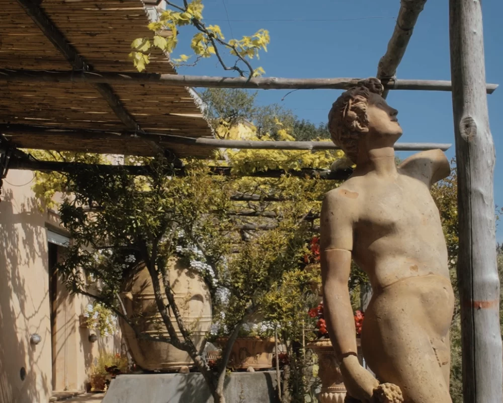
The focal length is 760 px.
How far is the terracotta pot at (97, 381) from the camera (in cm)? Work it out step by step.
Edges: (97, 373), (97, 392)
Physical size ≈ 28.1 cm
Size in pixels = 392 - 373 = 19 px
Distance from the camera = focal length · physical size / size in pixels = 760 · 28.1 / 19 = 1124.0 cm
